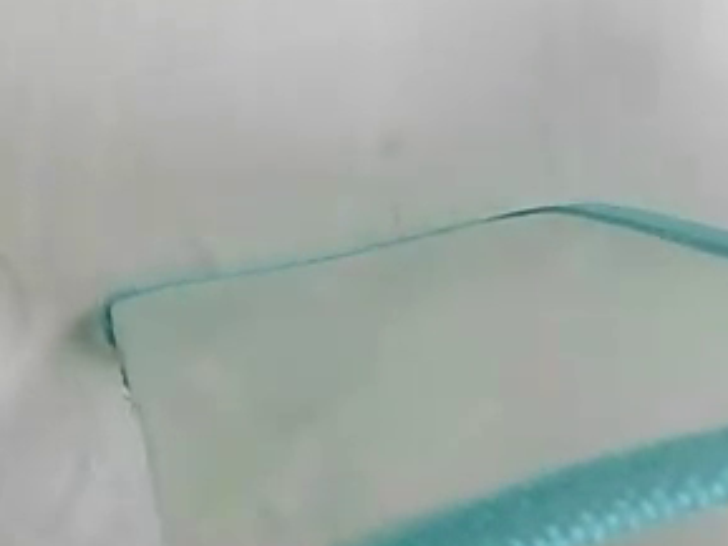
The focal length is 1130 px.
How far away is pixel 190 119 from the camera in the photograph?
0.308 metres

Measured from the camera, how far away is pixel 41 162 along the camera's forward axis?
0.303 metres

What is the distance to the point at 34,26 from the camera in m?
0.309

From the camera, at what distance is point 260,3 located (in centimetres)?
31.6

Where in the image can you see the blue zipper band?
[532,537]

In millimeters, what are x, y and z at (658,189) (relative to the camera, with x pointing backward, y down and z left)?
(-313, -21, -77)

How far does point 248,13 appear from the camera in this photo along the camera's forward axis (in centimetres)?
31.5

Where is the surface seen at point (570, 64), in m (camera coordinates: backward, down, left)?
(-0.321, -0.055, -0.055)

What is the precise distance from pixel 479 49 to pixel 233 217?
0.081 metres

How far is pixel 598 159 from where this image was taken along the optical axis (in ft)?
1.029

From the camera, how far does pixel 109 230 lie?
30.1 centimetres

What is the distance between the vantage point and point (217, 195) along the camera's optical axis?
0.303 m
